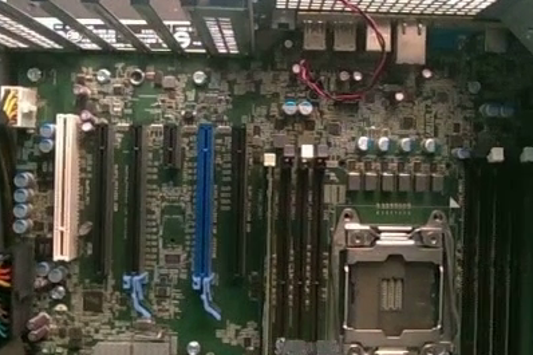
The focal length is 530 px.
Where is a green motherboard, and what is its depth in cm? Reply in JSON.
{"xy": [138, 331], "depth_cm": 32.0}
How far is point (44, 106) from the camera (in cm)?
32.0
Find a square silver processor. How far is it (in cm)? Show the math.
Location: (397, 288)
Edge pixels: (343, 293), (450, 290)
Span in the image = √((450 - 343)² + (293 - 290)²) = 107 px
Actual span ≈ 6.7 cm
Depth = focal length · actual span / span in the image = 530 · 6.7 / 107 = 33.2 cm
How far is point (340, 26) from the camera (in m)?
0.310
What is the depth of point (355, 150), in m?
0.327
